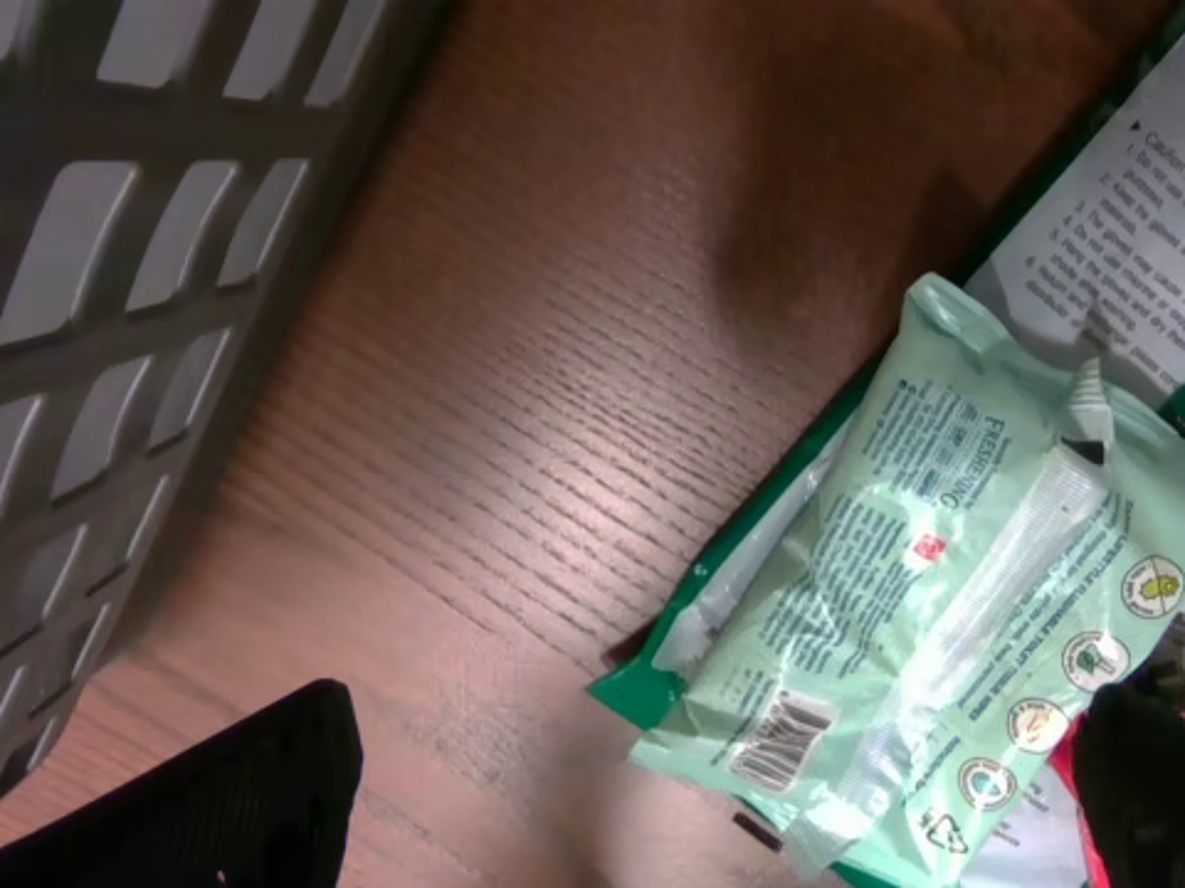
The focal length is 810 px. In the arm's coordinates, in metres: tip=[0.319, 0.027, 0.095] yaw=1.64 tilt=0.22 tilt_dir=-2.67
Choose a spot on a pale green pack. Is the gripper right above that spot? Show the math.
Pale green pack: pixel (1013, 529)
Spot straight below the gripper: (744, 476)
Offset right in the image ≈ 0.055 m
Offset up in the image ≈ 0.001 m
Image right, in the arm's axes = (cos(yaw), sin(yaw)) = (cos(1.64), sin(1.64)) = (-0.069, 0.998)
Image up, in the arm's axes = (-sin(yaw), cos(yaw)) = (-0.998, -0.069)
Move = offset right × image right + offset up × image up = 0.055 × (-0.069, 0.998) + 0.001 × (-0.998, -0.069) = (-0.005, 0.055) m
Goal = tip + move = (0.319, 0.027) + (-0.005, 0.055) = (0.314, 0.082) m
Length of the move = √((-0.005)² + 0.055²) = 0.055 m
Lined up (within 0.02 m)? 0.055 ≥ 0.02, so no
